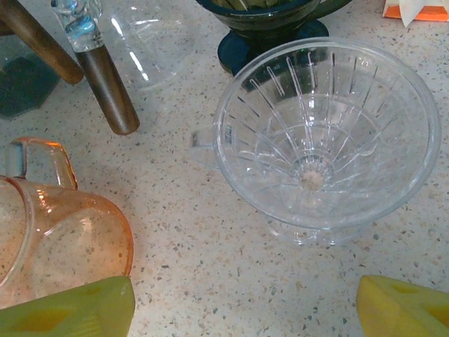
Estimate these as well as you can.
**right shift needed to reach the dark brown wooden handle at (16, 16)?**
No.

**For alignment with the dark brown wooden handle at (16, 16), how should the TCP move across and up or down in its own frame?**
173 mm left, 87 mm up.

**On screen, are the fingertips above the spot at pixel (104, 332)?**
Yes.

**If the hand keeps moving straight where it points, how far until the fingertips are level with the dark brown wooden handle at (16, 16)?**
185 mm.

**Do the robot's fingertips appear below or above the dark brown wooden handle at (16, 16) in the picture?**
Below.

